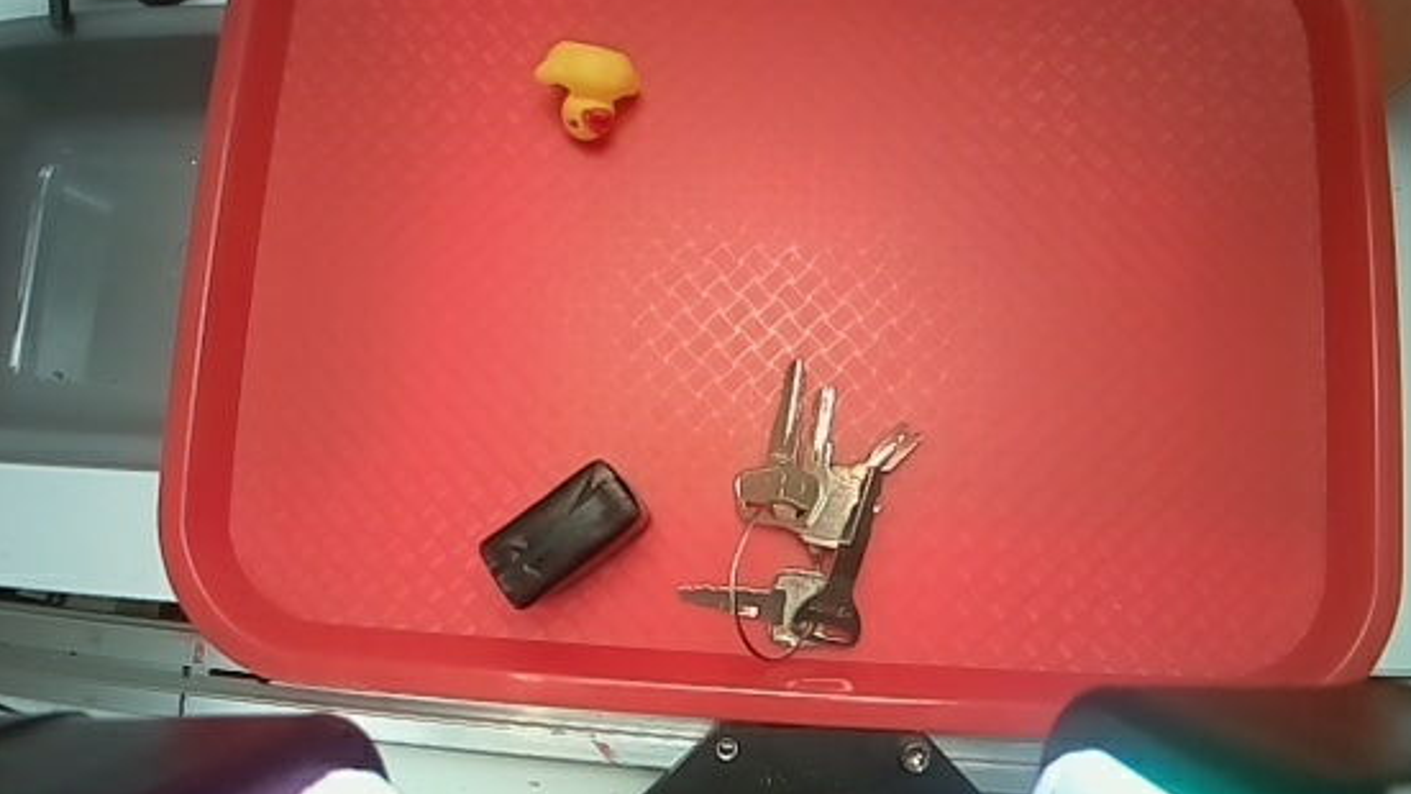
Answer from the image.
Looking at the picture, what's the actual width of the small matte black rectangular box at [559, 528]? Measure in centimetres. About 2.3 centimetres across.
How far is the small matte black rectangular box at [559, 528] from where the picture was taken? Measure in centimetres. It's about 24.1 centimetres away.
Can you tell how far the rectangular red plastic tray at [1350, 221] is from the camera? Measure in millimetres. Roughly 277 millimetres.
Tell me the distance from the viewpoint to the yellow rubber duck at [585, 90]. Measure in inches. I'd estimate 10.9 inches.
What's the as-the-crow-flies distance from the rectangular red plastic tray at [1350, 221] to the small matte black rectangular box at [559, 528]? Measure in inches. roughly 11.4 inches
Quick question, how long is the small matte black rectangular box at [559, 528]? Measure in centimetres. Looks like 4.7 centimetres.
